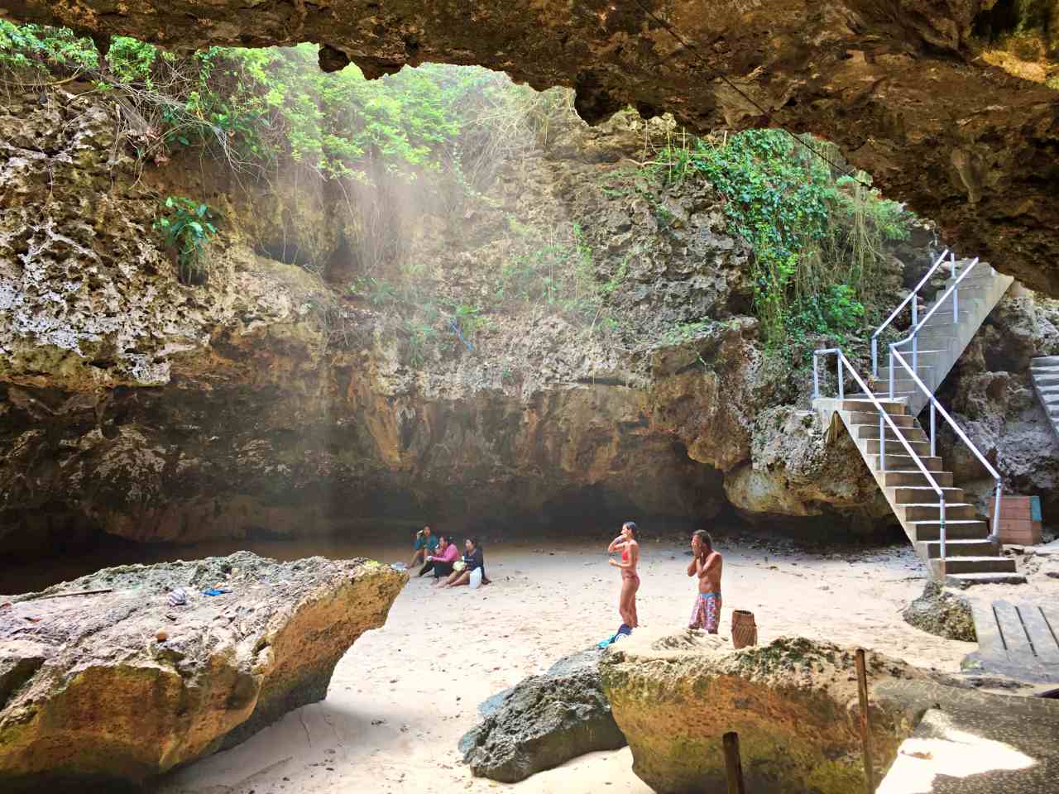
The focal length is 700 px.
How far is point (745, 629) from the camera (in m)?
4.867
